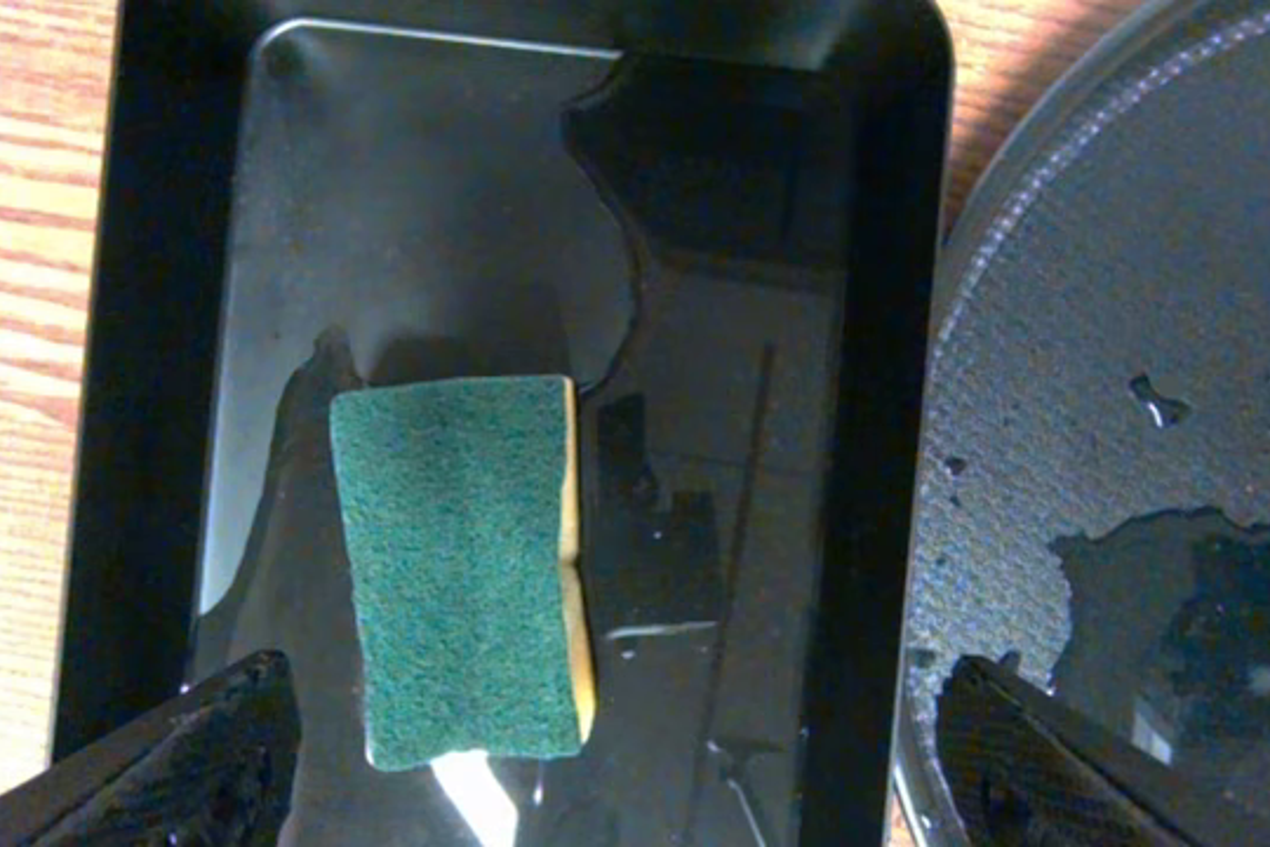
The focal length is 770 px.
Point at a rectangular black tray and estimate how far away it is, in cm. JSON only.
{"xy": [600, 191], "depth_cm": 21.4}
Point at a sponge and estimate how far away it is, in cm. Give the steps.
Position in the image: (455, 448)
Edge pixels: (450, 382), (479, 748)
Size in pixels = √((479 − 450)² + (748 − 382)²) = 367 px
Physical size ≈ 8.4 cm
Depth = focal length × physical size ÷ size in pixels = 770 × 8.4 ÷ 367 = 17.6 cm
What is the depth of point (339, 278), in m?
0.210
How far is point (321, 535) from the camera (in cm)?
20.9
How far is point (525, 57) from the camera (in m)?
0.214
